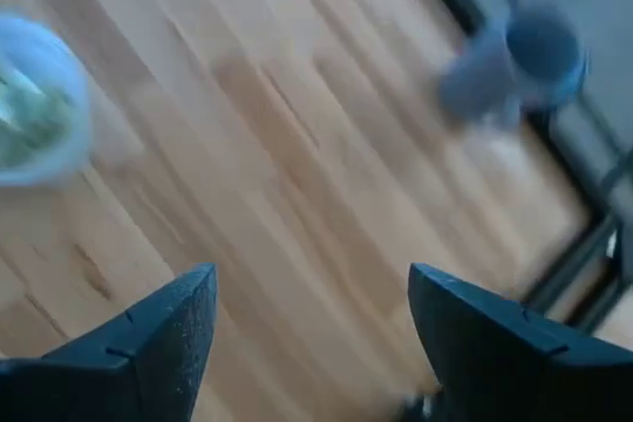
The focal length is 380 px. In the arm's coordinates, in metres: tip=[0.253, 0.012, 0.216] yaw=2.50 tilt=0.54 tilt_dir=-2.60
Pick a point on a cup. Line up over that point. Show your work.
Cup: pixel (480, 80)
Where the gripper would land: (233, 269)
Offset right in the picture ≈ 0.219 m
Offset up in the picture ≈ 0.176 m
Picture right, in the arm's axes = (cos(yaw), sin(yaw)) = (cos(2.50), sin(2.50)) = (-0.801, 0.598)
Picture up, in the arm's axes = (-sin(yaw), cos(yaw)) = (-0.598, -0.801)
Move = offset right × picture right + offset up × picture up = 0.219 × (-0.801, 0.598) + 0.176 × (-0.598, -0.801) = (-0.281, -0.010) m
Goal = tip + move = (0.253, 0.012) + (-0.281, -0.010) = (-0.028, 0.002) m
Distance to move = √((-0.281)² + (-0.010)²) = 0.281 m
Lined up to begin with (within 0.02 m)? 0.281 ≥ 0.02, so no
